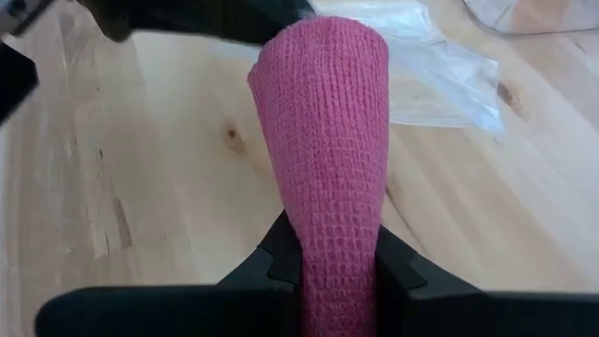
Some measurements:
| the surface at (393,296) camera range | 0.063 m |
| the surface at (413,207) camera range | 0.169 m |
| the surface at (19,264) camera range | 0.142 m |
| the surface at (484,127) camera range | 0.199 m |
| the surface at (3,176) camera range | 0.160 m |
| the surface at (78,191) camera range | 0.160 m |
